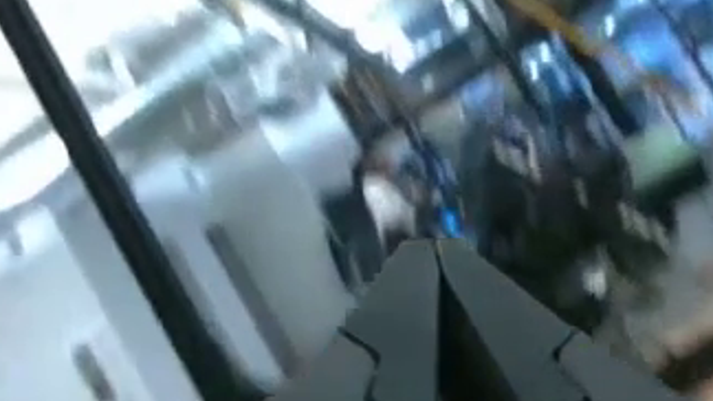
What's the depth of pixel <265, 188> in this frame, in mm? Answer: 4566 mm
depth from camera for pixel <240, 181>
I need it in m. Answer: 4.563 m
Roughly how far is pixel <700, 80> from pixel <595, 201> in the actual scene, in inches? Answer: 170.9 in
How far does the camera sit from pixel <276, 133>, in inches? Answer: 181.8 in
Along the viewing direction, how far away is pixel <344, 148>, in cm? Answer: 461.1 cm
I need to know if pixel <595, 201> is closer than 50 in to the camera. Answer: Yes
